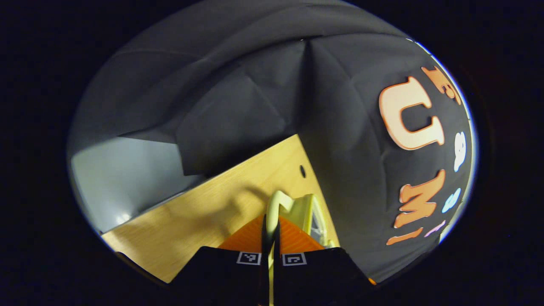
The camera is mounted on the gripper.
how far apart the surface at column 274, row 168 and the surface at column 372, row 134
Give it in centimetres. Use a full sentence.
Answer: Measured in 3D, the distance from the surface at column 274, row 168 to the surface at column 372, row 134 is 46.1 cm.
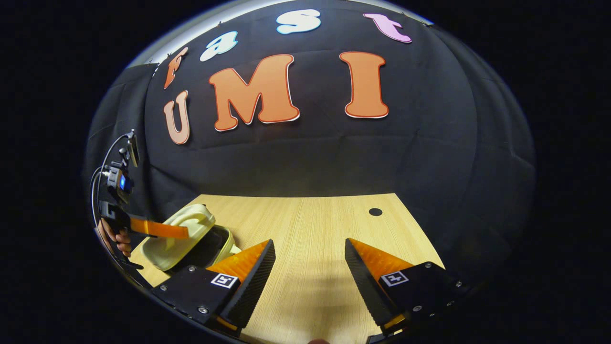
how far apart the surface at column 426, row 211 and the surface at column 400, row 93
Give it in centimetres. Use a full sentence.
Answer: Measured in 3D, the distance from the surface at column 426, row 211 to the surface at column 400, row 93 is 68.5 cm.
